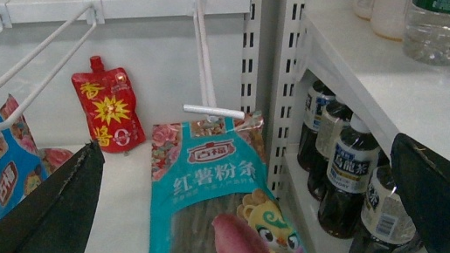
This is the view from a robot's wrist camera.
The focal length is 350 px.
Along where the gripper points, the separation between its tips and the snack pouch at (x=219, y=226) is 20.7 centimeters.
